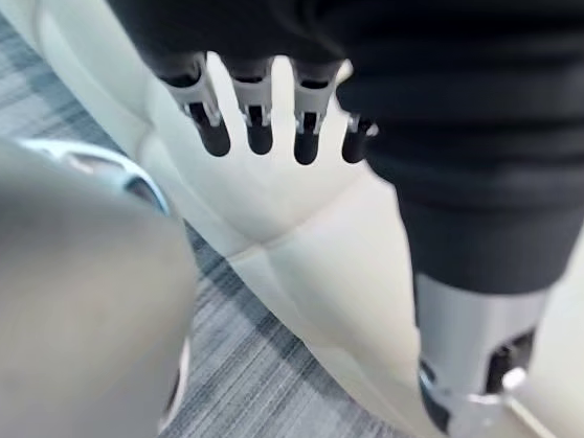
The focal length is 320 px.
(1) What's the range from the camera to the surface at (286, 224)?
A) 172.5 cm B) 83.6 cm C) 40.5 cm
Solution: C
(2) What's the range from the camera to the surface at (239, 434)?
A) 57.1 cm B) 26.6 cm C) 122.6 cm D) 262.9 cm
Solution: A
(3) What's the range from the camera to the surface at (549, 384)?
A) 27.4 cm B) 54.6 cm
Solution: A
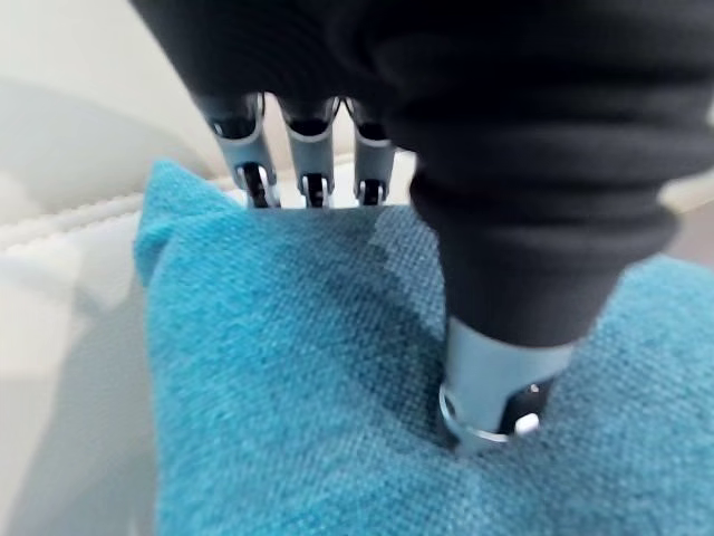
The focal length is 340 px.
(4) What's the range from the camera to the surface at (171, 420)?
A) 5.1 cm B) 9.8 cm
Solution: B
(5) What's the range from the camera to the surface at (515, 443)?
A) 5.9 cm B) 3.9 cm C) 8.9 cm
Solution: C
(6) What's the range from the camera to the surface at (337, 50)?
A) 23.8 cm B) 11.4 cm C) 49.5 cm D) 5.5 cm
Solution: D
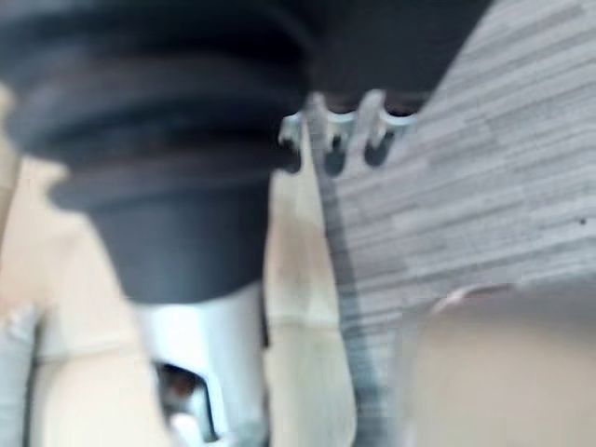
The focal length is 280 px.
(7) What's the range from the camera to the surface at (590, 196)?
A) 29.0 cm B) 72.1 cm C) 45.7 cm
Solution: C
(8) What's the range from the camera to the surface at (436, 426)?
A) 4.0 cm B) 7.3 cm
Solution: B
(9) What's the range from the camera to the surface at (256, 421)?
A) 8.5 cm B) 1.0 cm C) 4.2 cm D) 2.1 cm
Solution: A
